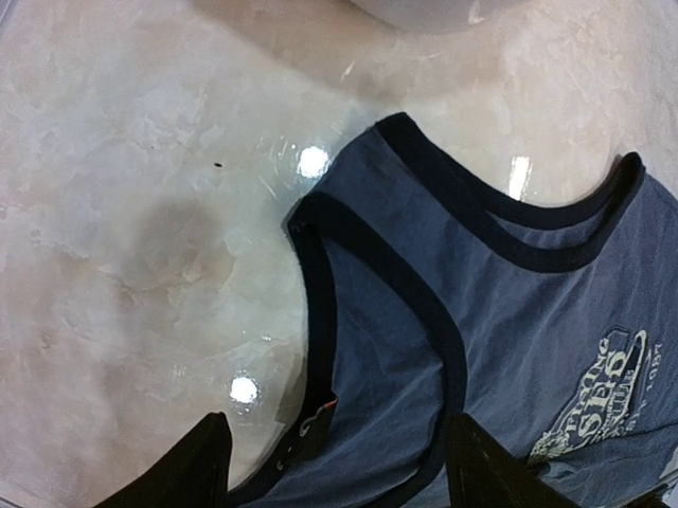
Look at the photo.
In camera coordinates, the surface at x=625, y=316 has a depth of 252 mm.
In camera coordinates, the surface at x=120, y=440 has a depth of 170 mm.
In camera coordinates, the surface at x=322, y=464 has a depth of 197 mm.
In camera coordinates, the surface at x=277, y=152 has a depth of 173 mm.
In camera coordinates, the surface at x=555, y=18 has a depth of 202 mm.
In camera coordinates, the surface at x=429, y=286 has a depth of 194 mm.
